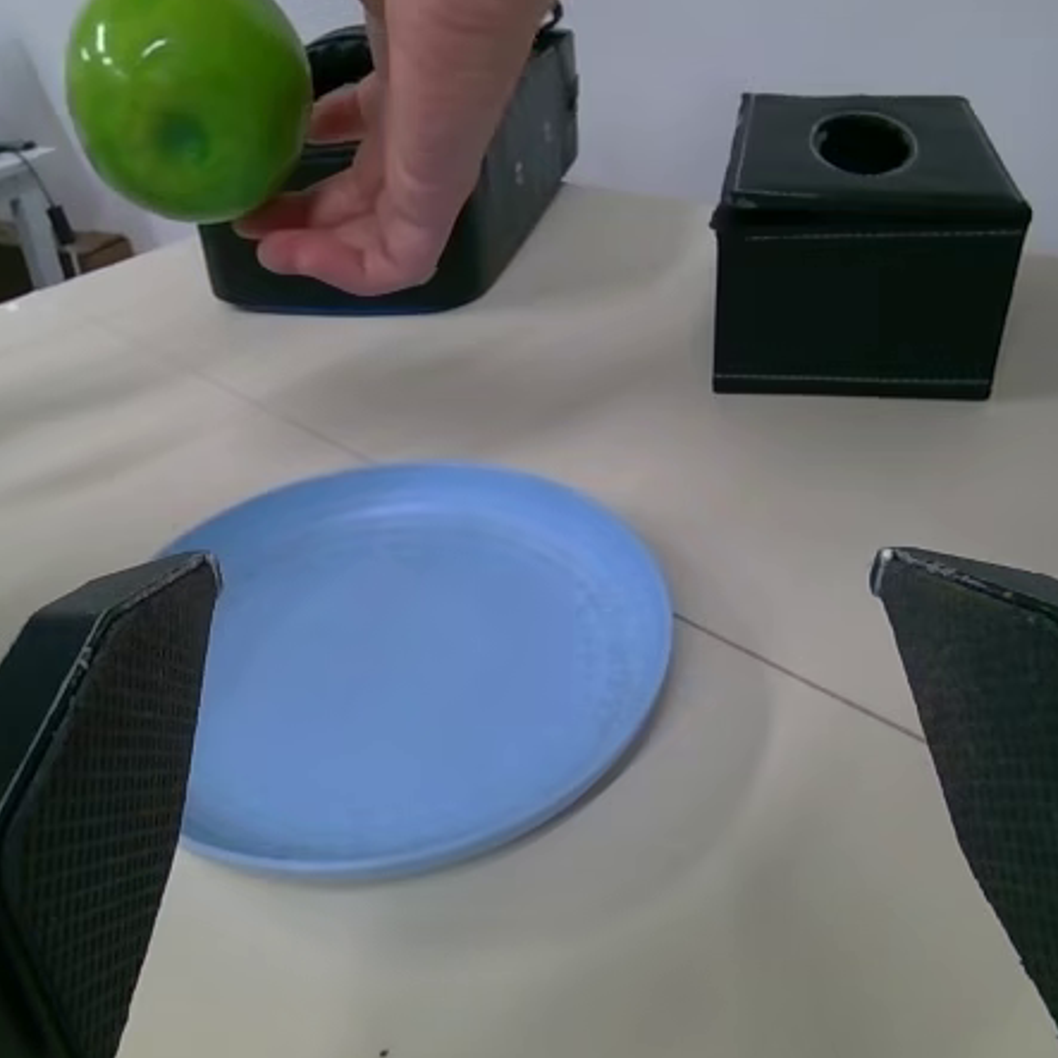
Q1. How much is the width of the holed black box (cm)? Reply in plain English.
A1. Maybe 11.7 centimetres.

